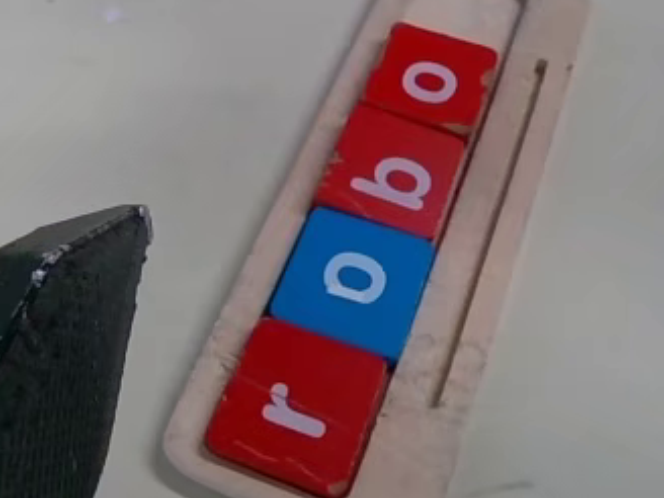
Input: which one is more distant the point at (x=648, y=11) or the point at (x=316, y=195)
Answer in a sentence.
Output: Of the point at (x=648, y=11) and the point at (x=316, y=195), the camera is farther from the point at (x=648, y=11).
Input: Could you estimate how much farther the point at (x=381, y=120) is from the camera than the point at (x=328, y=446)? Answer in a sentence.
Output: In this image, the point at (x=381, y=120) is behind the point at (x=328, y=446) by roughly 0.037 m.
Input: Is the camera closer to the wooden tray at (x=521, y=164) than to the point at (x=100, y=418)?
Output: No.
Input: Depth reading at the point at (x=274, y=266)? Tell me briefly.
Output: The depth of the point at (x=274, y=266) is 0.191 m.
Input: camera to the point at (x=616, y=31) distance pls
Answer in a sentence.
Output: The point at (x=616, y=31) lies at roughly 0.231 m from the camera.
